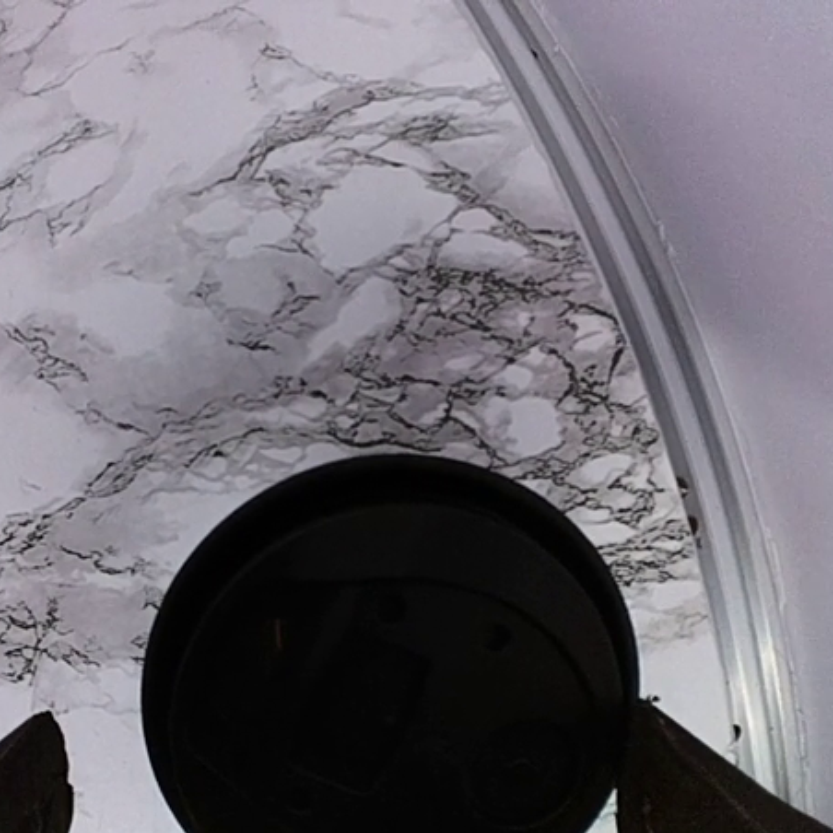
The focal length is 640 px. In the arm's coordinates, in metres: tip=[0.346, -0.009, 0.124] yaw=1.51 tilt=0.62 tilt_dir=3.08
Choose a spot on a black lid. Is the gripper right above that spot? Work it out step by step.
Black lid: pixel (387, 682)
Spot straight below the gripper: (343, 759)
Error right in the image ≈ 0.006 m
Error up in the image ≈ 0.014 m
Image right, in the arm's axes = (cos(yaw), sin(yaw)) = (cos(1.51), sin(1.51)) = (0.061, 0.998)
Image up, in the arm's axes = (-sin(yaw), cos(yaw)) = (-0.998, 0.061)
Move = error right × image right + error up × image up = 0.006 × (0.061, 0.998) + 0.014 × (-0.998, 0.061) = (-0.014, 0.007) m
New position = tip + move = (0.346, -0.009) + (-0.014, 0.007) = (0.332, -0.002) m
Length of the move = √((-0.014)² + 0.007²) = 0.016 m
Lined up (within 0.02 m)? 0.016 < 0.02, so yes
